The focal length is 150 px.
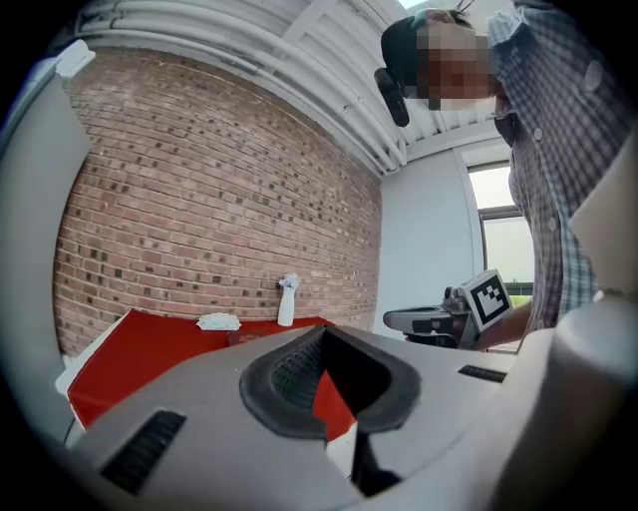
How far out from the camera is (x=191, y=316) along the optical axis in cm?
60.8

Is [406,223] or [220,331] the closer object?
[220,331]

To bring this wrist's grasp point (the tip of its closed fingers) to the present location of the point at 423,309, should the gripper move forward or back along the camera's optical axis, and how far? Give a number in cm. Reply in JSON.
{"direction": "forward", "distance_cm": 11.3}

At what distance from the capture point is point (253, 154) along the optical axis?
2.789ft

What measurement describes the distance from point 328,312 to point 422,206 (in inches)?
62.91

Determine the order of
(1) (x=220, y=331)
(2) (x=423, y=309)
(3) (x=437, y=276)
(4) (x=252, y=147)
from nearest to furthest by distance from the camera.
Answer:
(2) (x=423, y=309) → (1) (x=220, y=331) → (4) (x=252, y=147) → (3) (x=437, y=276)

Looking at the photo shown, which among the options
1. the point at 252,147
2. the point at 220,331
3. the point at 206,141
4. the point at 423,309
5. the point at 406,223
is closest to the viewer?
the point at 423,309

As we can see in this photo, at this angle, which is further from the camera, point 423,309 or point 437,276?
point 437,276

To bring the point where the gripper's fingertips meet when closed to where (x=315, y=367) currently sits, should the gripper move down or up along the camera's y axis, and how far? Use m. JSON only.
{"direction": "down", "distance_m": 0.021}

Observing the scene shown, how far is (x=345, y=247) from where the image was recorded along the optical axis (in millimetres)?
1408

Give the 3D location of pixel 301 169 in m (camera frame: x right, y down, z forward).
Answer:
(-0.160, -0.668, 1.104)

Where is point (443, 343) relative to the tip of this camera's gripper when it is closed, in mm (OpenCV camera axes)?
(181, 88, 65)

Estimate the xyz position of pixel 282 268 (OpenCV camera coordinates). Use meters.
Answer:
(-0.260, 0.107, 0.981)

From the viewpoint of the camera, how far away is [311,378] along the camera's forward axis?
0.078 metres

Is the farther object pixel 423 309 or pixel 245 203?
pixel 245 203

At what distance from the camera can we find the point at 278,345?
73 mm

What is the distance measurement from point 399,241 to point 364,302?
857 mm

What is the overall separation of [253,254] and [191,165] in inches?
25.03

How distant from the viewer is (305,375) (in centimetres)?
7.3

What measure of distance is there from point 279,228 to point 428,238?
5.067 feet

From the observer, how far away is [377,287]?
5.865 feet

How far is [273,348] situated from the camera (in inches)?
2.72

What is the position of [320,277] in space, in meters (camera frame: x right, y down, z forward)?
(-0.009, 0.201, 1.195)

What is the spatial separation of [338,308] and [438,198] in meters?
1.651

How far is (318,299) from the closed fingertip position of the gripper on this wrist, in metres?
1.107

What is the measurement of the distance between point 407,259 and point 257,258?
1.570 m

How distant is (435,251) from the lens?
1392mm
